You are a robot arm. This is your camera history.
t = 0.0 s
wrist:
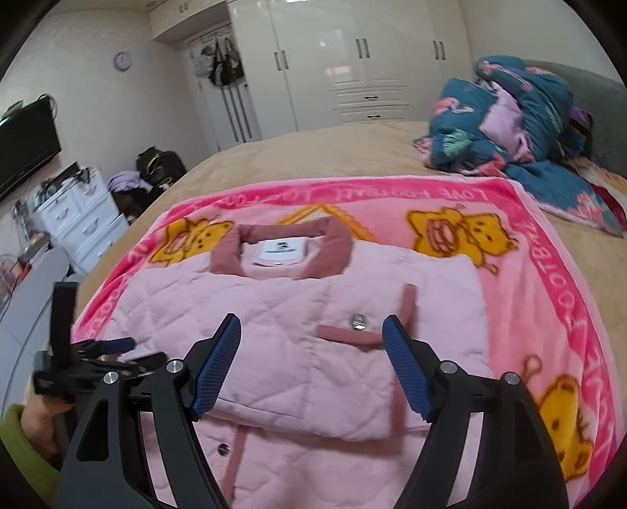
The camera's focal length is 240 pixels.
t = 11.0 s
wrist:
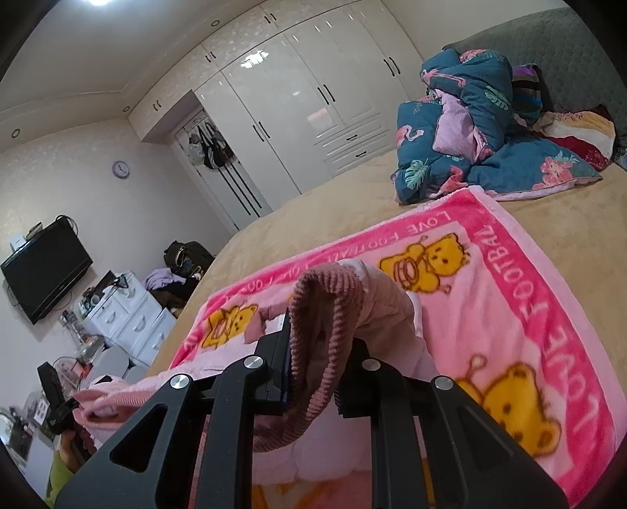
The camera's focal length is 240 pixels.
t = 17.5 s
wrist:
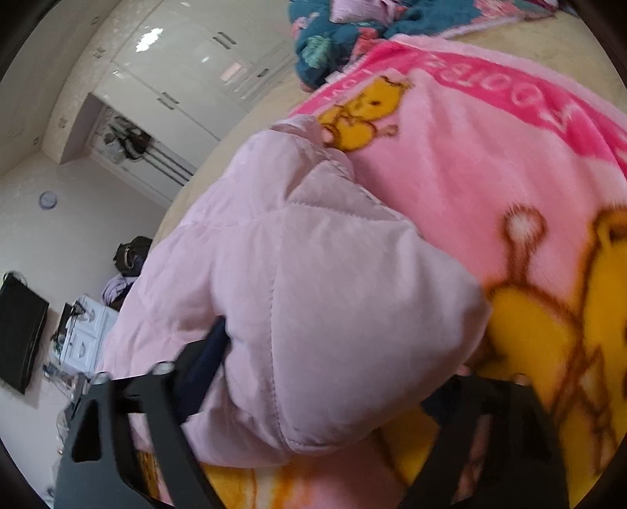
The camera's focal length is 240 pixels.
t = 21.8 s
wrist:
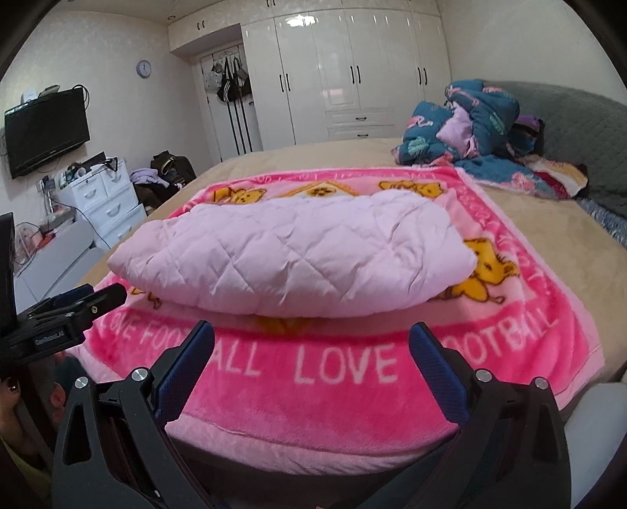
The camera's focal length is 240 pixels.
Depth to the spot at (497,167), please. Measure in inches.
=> Its depth is about 28 inches.
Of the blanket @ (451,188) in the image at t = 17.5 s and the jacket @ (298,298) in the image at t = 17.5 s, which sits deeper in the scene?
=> the blanket
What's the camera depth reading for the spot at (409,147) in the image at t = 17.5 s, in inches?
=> Maybe 7 inches.
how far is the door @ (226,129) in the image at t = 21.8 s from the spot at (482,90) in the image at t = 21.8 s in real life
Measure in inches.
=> The distance is about 131 inches.
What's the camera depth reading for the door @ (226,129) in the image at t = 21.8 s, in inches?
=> The camera is 121 inches from the door @ (226,129) in the image at t = 21.8 s.
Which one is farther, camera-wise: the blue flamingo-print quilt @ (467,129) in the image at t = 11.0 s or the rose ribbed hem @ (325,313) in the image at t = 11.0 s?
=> The blue flamingo-print quilt.
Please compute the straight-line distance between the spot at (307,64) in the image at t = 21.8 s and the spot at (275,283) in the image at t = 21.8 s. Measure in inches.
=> It comes to 111 inches.
